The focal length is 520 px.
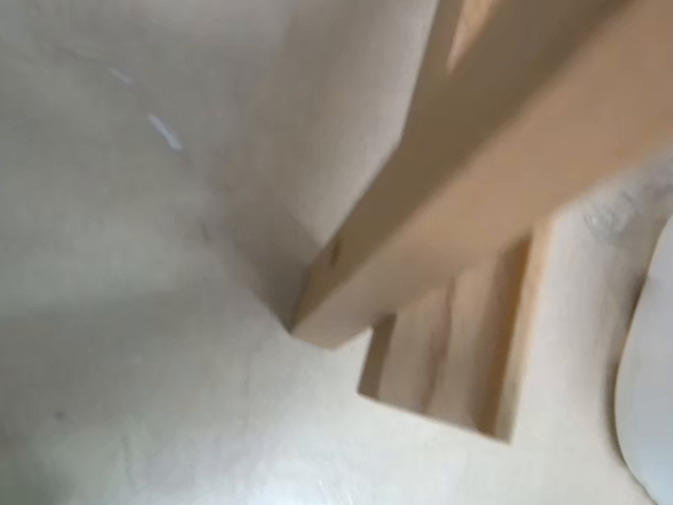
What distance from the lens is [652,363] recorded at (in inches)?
8.32

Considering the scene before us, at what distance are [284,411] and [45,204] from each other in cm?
6.9

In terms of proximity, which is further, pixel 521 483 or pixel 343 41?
pixel 521 483

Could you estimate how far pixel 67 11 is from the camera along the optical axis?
10.6cm

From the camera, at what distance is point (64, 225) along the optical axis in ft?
0.347

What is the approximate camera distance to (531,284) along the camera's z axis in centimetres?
10.1

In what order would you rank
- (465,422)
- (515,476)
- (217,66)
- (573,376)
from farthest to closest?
(573,376), (515,476), (217,66), (465,422)

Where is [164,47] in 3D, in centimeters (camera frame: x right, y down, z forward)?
(-3.7, -4.2, 11.6)

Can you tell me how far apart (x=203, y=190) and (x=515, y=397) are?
0.261ft

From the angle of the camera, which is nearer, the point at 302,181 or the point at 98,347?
the point at 98,347

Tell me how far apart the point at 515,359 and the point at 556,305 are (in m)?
0.116

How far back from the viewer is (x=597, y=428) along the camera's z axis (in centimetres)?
21.7

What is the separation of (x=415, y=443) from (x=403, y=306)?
7.8 cm

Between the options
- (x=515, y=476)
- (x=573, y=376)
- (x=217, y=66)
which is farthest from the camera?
(x=573, y=376)

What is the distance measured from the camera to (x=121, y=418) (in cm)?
11.1

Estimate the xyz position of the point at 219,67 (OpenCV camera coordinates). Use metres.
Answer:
(-0.027, -0.041, 0.123)

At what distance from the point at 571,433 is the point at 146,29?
0.657 ft

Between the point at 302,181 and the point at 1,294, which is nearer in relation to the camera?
the point at 1,294

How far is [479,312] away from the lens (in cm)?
9.9

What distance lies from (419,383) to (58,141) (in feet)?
0.271

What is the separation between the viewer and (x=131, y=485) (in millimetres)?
112

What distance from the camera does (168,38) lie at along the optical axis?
0.117 meters

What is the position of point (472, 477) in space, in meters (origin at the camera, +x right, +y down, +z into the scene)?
(0.046, 0.070, 0.170)
